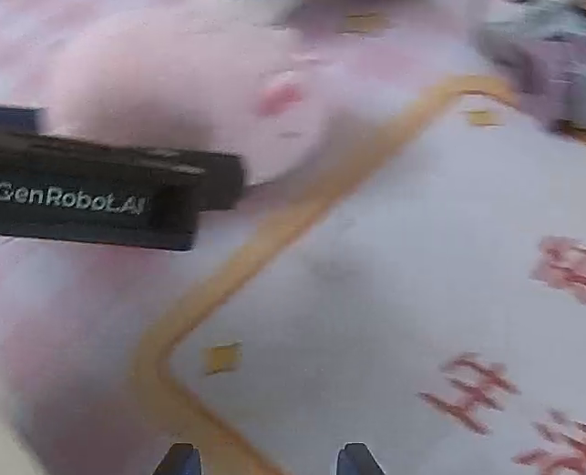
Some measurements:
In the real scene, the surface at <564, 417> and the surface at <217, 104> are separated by 6 in, point to point.
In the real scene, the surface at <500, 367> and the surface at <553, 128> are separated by 5 in, point to point.
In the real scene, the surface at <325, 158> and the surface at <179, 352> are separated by 4 in, point to point.
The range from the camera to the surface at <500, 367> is 8 in.
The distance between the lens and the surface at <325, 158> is 11 in.
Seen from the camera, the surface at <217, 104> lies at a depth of 9 in.
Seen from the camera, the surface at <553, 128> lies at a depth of 11 in.
